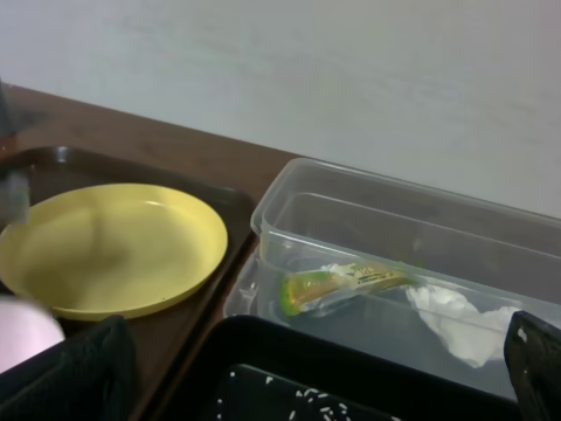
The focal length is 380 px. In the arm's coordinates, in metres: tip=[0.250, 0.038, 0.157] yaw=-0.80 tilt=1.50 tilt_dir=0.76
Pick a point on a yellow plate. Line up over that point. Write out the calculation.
Yellow plate: at (116, 250)
Spot straight below the gripper: below the picture
Gap right in the picture: about -0.158 m
Gap up in the picture: about 0.216 m
Picture right, in the arm's axes = (cos(yaw), sin(yaw)) = (cos(-0.80), sin(-0.80)) = (0.697, -0.717)
Picture up, in the arm's axes = (-sin(yaw), cos(yaw)) = (0.717, 0.697)
Move = gap right * picture right + gap up * picture up = -0.158 * (0.697, -0.717) + 0.216 * (0.717, 0.697) = (0.045, 0.264) m
Target = tip + move = (0.250, 0.038) + (0.045, 0.264) = (0.295, 0.302) m
Distance to move = sqrt(0.045^2 + 0.264^2) = 0.268 m
Lined up already (within 0.02 m)? 0.268 >= 0.02, so no
